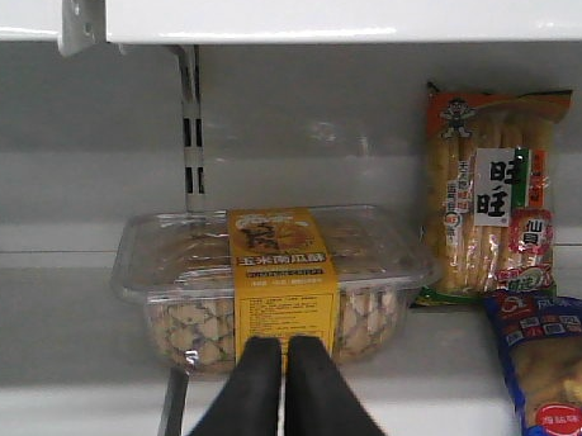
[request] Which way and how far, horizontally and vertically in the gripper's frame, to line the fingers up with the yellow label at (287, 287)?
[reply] Right: 5 millimeters; down: 123 millimeters
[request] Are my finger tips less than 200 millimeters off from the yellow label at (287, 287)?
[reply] No
